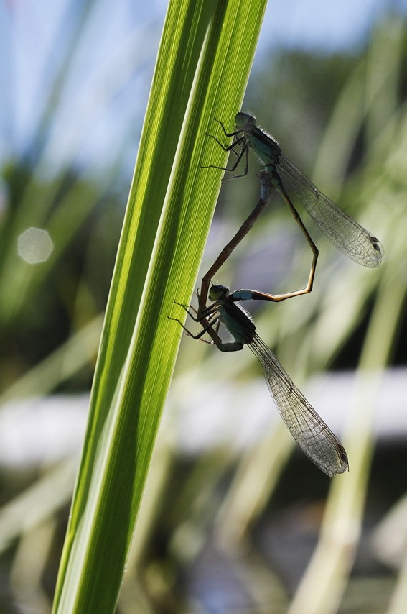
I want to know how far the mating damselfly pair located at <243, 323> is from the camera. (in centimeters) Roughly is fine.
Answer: 5 centimeters
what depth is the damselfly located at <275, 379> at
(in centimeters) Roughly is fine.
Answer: 6 centimeters
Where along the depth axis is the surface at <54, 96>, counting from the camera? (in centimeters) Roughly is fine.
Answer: 6 centimeters
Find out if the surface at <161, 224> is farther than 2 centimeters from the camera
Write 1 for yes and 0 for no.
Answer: 1
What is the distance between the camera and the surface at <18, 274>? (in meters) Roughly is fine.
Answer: 0.07 meters
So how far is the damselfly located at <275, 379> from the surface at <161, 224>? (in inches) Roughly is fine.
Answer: 1 inch
